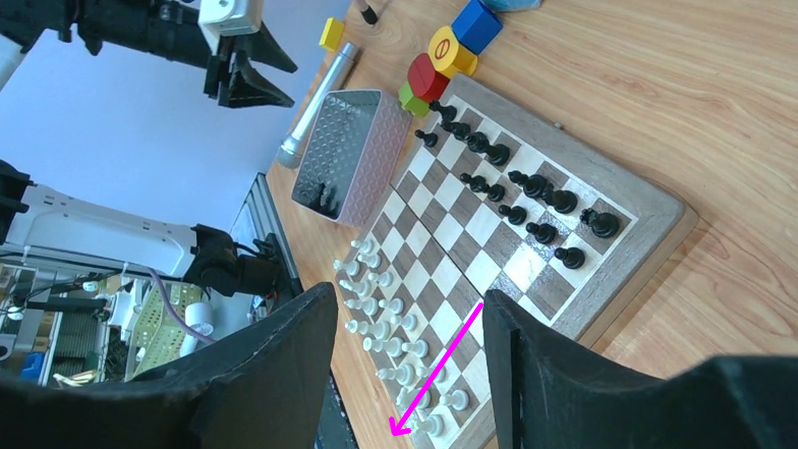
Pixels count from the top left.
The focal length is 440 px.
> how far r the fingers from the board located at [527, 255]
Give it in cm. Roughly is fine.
21
